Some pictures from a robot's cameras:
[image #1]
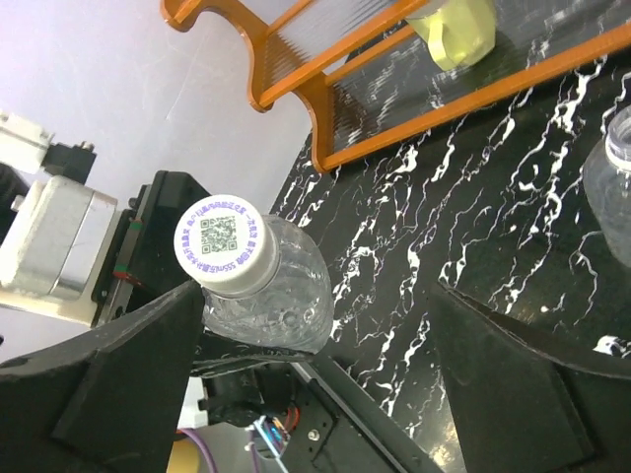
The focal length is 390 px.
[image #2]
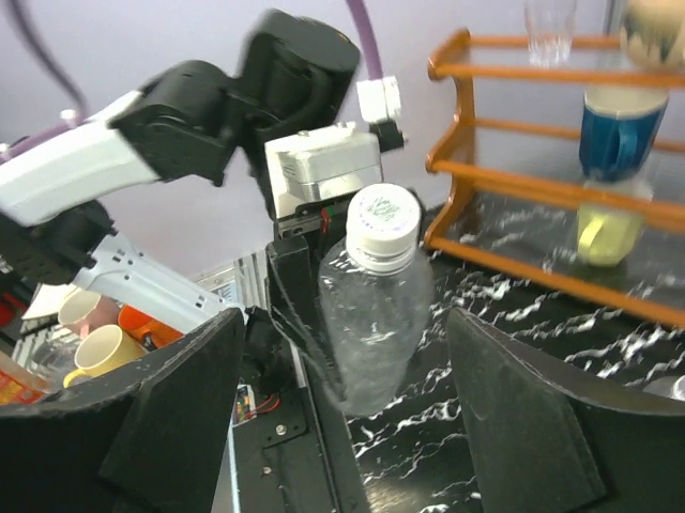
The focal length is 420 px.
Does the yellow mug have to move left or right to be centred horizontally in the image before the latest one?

Left.

